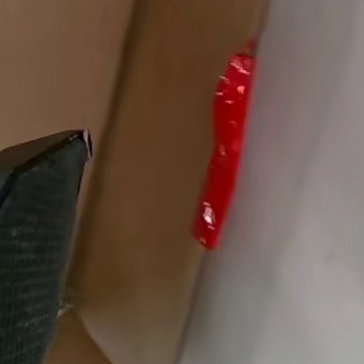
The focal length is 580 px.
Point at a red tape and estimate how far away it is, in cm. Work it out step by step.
Pixel: (224, 140)
Opposite edges: (208, 249), (240, 53)
Size in pixels = √((240 - 208)² + (249 - 53)²) = 199 px
Physical size ≈ 4.6 cm
Distance from the camera = focal length × physical size / size in pixels = 580 × 4.6 / 199 = 13.4 cm
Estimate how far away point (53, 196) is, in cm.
8.4
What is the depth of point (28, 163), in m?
0.078
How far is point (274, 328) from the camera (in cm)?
13.6
